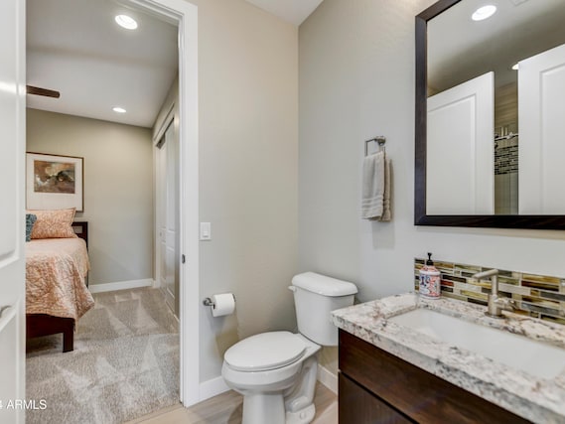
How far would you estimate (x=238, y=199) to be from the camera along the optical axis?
5.81 feet

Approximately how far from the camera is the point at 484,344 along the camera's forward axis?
32.9 inches

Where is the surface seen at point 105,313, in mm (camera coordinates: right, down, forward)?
(-1982, 1142, 3051)

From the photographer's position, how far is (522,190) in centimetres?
88

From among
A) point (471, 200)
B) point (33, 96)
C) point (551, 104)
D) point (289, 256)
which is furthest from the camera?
point (33, 96)

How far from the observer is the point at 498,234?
0.94 m

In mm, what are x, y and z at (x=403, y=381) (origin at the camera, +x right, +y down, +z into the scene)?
(338, 472, 717)

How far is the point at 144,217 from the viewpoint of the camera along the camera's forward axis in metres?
4.20

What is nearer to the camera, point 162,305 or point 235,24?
point 235,24

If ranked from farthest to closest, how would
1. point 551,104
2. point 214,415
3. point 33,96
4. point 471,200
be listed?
point 33,96 → point 214,415 → point 471,200 → point 551,104

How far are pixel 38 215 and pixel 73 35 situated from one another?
7.35 feet

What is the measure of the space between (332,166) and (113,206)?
3.64 meters

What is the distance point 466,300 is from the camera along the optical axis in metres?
1.02

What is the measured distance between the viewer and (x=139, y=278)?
4115 millimetres

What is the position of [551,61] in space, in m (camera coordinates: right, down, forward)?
(0.88, -0.50, 0.83)

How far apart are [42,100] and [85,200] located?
130 cm

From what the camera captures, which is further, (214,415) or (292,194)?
(292,194)

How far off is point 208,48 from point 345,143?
40.6 inches

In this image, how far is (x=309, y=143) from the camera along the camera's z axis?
191cm

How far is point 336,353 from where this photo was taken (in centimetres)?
167

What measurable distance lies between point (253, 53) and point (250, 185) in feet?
2.98

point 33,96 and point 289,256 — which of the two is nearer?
point 289,256

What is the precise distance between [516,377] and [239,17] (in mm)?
2195
